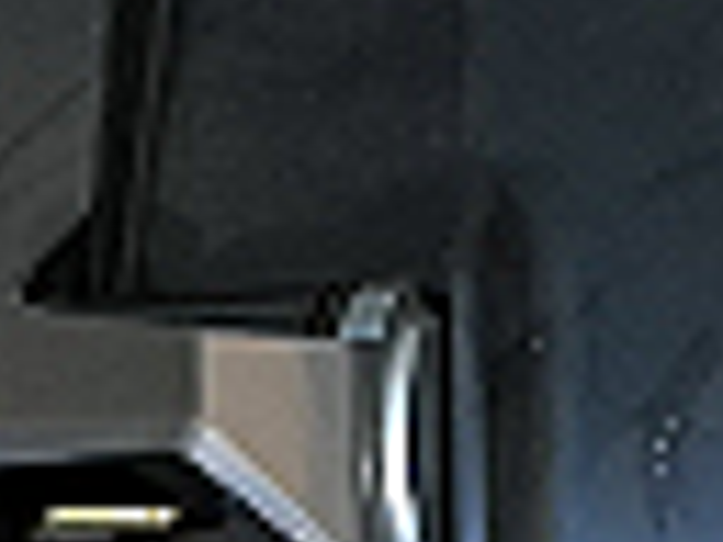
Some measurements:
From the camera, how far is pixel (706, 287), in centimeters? 38.0 centimeters
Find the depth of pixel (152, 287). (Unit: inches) 19.4 inches
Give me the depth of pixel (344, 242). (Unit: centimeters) 46.7 centimeters
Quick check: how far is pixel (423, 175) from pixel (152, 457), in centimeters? 25.1 centimeters
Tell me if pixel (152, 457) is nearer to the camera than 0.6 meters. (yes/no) yes
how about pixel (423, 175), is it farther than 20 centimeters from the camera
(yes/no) yes
